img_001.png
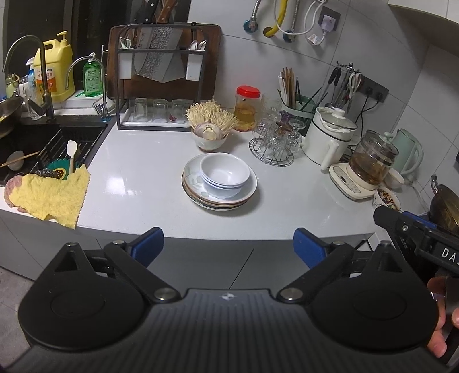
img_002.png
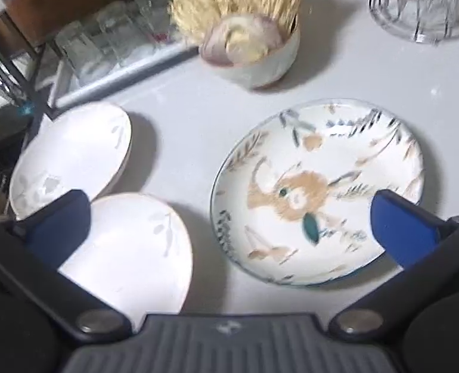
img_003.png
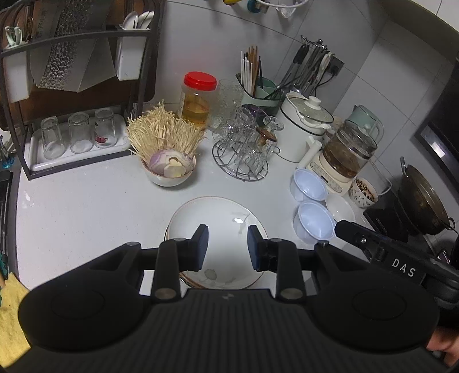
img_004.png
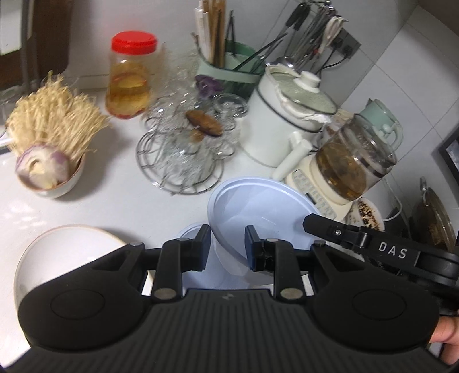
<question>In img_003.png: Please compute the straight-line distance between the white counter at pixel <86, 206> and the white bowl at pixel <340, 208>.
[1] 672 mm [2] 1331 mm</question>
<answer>[1]</answer>
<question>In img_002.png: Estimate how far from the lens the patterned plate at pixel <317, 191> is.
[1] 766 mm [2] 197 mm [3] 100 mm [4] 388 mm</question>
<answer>[4]</answer>
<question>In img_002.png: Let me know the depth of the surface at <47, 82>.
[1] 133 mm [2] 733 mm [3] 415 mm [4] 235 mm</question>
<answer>[2]</answer>
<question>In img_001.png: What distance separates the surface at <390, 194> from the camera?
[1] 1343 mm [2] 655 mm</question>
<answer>[2]</answer>
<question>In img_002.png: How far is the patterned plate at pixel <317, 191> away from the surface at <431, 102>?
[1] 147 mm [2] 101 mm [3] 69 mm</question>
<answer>[1]</answer>
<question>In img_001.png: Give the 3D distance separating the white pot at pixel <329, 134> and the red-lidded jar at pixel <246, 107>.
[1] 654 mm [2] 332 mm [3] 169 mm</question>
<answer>[2]</answer>
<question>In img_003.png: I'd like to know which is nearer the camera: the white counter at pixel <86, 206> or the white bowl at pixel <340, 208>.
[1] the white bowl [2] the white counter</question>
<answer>[2]</answer>
